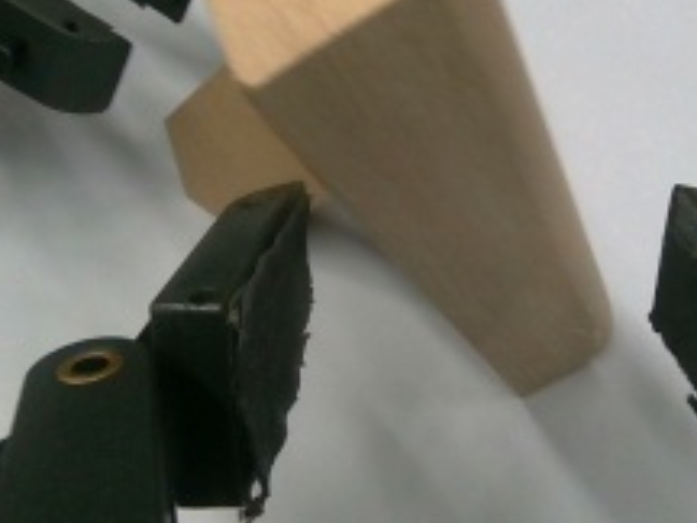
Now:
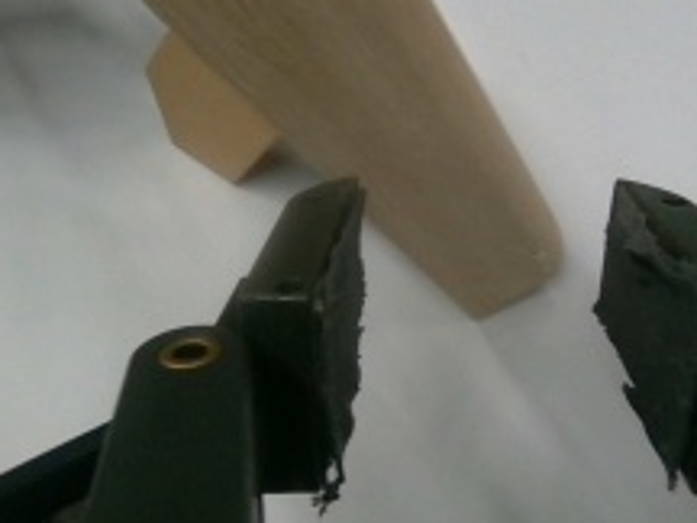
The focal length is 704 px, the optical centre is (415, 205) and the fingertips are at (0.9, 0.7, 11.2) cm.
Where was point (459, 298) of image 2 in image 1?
[506, 374]
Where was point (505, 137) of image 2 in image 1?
[581, 228]
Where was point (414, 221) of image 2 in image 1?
[480, 307]
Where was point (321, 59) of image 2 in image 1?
[431, 167]
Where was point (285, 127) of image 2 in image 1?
[379, 231]
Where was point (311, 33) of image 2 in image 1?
[428, 142]
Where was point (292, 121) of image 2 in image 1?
[387, 225]
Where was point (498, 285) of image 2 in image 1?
[550, 365]
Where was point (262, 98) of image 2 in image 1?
[362, 205]
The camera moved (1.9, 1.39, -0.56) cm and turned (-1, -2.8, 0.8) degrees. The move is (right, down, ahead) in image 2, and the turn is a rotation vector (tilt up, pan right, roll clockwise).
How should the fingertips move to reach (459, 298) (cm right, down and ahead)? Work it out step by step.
Match in image 1: (506, 374)
Lens distortion: small
Corrected for the turn = (506, 374) rotated by (1, 2.8, -0.8) degrees = (543, 361)
Disparity in x = 543 - 459 = 84 px
Pixels from centre = 543 - 415 = 128 px
Depth = (focal length × move right - pixels from centre × move ahead) / disparity = (704 × 1.9 - 128 × (-0.56)) / 84 = (1337.6 - (-71.68)) / 84 = 1409.28 / 84 = 16.8 cm
Right of the camera = (x - centre x) × depth / focal length = (459 - 415) × 16.8 / 704 = 1.1 cm
Down from the camera = (y - centre y) × depth / focal length = (298 - 205) × 16.8 / 704 = 2.2 cm
Offset = (right, down, depth) - fingertips = (1.1, 2.2, 16.8) - (0.9, 0.7, 11.2) = (0.2, 1.5, 5.6) cm
Between the fingers? no
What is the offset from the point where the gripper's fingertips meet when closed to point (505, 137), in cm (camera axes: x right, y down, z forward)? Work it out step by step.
Match in image 1: (581, 228)
Lens distortion: small
Corrected for the turn = (581, 228) rotated by (1, 2.8, -0.8) degrees = (618, 213)
Disparity in x = 618 - 505 = 113 px
Pixels from centre = 618 - 415 = 203 px
Depth = (focal length × move right - pixels from centre × move ahead) / disparity = (704 × 1.9 - 203 × (-0.56)) / 113 = (1337.6 - (-113.68)) / 113 = 1451.28 / 113 = 12.8 cm
Right of the camera = (x - centre x) × depth / focal length = (505 - 415) × 12.8 / 704 = 1.6 cm
Down from the camera = (y - centre y) × depth / focal length = (137 - 205) × 12.8 / 704 = -1.2 cm
Offset = (right, down, depth) - fingertips = (1.6, -1.2, 12.8) - (0.9, 0.7, 11.2) = (0.7, -1.9, 1.6) cm
Between the fingers? no
